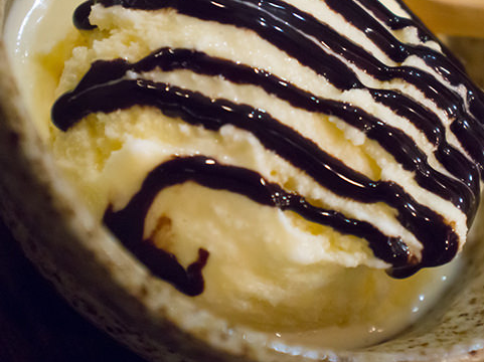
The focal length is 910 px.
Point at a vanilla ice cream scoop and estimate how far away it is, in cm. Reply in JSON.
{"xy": [271, 131], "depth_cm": 11.3}
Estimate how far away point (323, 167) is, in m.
0.114
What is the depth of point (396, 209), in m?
0.116
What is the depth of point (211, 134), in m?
0.112
